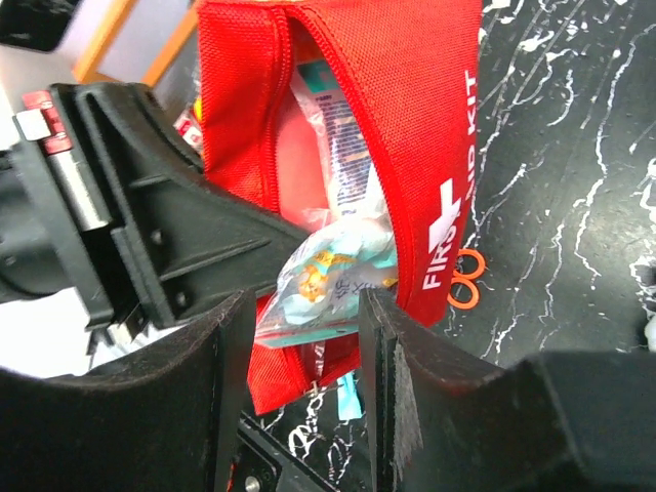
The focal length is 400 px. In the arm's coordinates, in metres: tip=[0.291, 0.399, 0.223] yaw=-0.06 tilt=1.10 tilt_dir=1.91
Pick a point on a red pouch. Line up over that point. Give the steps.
Red pouch: pixel (400, 55)
Where the gripper would land: (339, 294)
Offset right in the picture ≈ 0.038 m
Offset up in the picture ≈ 0.080 m
Picture right, in the arm's axes = (cos(yaw), sin(yaw)) = (cos(-0.06), sin(-0.06)) = (0.998, -0.060)
Picture up, in the arm's axes = (-sin(yaw), cos(yaw)) = (0.060, 0.998)
Move = offset right · picture right + offset up · picture up = 0.038 · (0.998, -0.060) + 0.080 · (0.060, 0.998) = (0.043, 0.078) m
Goal = tip + move = (0.291, 0.399) + (0.043, 0.078) = (0.334, 0.477) m
Distance to move = √(0.043² + 0.078²) = 0.089 m
Lined up already (within 0.02 m)? 0.089 ≥ 0.02, so no
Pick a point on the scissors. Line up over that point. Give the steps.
Scissors: pixel (463, 279)
Where the gripper would land: (339, 294)
Offset right in the picture ≈ -0.003 m
Offset up in the picture ≈ 0.007 m
Picture right, in the arm's axes = (cos(yaw), sin(yaw)) = (cos(-0.06), sin(-0.06)) = (0.998, -0.060)
Picture up, in the arm's axes = (-sin(yaw), cos(yaw)) = (0.060, 0.998)
Move = offset right · picture right + offset up · picture up = -0.003 · (0.998, -0.060) + 0.007 · (0.060, 0.998) = (-0.003, 0.007) m
Goal = tip + move = (0.291, 0.399) + (-0.003, 0.007) = (0.288, 0.406) m
Distance to move = √((-0.003)² + 0.007²) = 0.008 m
Lined up already (within 0.02 m)? 0.008 < 0.02, so yes
